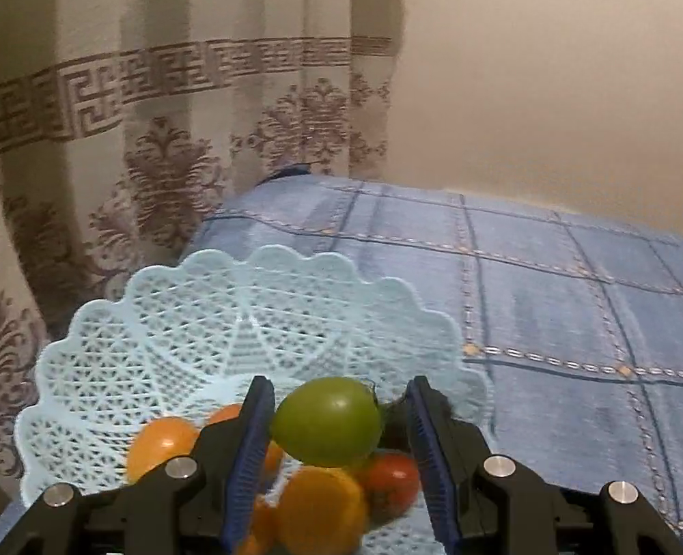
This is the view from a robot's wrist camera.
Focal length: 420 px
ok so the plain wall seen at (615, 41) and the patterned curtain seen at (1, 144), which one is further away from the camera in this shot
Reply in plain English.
The more distant is the plain wall.

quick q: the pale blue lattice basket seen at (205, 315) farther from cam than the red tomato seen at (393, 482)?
yes

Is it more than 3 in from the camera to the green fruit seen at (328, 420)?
yes

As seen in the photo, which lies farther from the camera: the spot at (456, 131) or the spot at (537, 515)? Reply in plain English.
The spot at (456, 131) sits farther back.

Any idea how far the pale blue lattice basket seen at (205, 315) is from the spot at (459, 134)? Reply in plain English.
My estimate is 38.7 in.

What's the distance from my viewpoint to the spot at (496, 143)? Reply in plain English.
Depth: 40.8 in.

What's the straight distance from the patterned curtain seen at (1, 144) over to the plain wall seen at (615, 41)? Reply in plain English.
Around 48.3 in.

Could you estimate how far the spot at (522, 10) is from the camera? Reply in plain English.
It's 32.8 in away.

